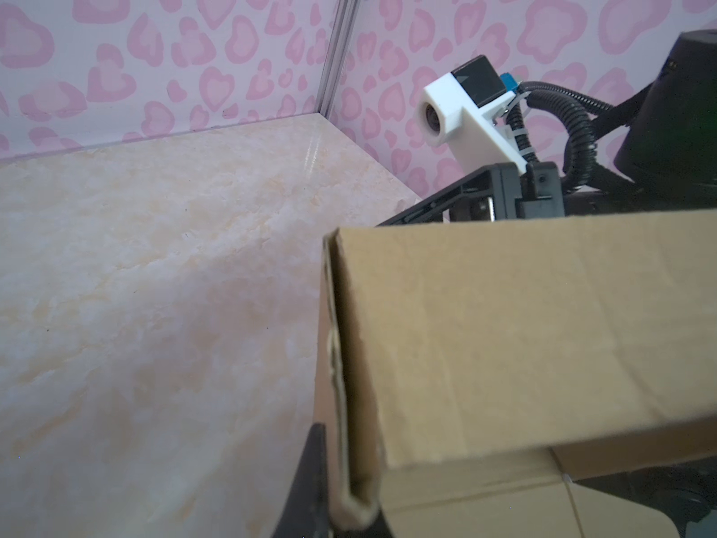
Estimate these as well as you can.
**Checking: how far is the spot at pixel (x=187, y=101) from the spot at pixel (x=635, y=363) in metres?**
0.661 m

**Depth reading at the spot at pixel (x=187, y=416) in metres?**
0.273 m

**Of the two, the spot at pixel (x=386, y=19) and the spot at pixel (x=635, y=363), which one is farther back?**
the spot at pixel (x=386, y=19)

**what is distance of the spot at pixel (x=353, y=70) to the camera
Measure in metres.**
0.715 m

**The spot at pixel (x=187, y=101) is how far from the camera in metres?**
0.523 m

